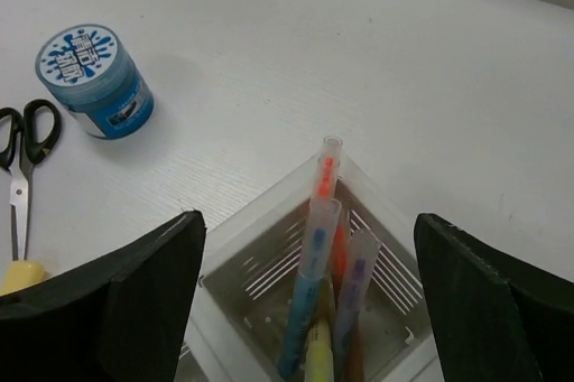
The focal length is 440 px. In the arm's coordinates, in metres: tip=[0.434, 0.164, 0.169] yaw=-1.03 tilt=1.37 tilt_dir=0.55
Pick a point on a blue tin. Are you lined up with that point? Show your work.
Blue tin: at (84, 66)
Spot straight below the gripper: (312, 264)
Offset right in the image: about -0.168 m
Offset up in the image: about 0.161 m
Image right, in the arm's axes = (cos(yaw), sin(yaw)) = (cos(-1.03), sin(-1.03)) = (0.515, -0.857)
Image up, in the arm's axes = (-sin(yaw), cos(yaw)) = (0.857, 0.515)
Move = offset right * image right + offset up * image up = -0.168 * (0.515, -0.857) + 0.161 * (0.857, 0.515) = (0.051, 0.227) m
Target = tip + move = (0.434, 0.164) + (0.051, 0.227) = (0.485, 0.391) m
Distance to move = sqrt(0.051^2 + 0.227^2) = 0.233 m
Lined up (within 0.02 m)? 0.233 >= 0.02, so no
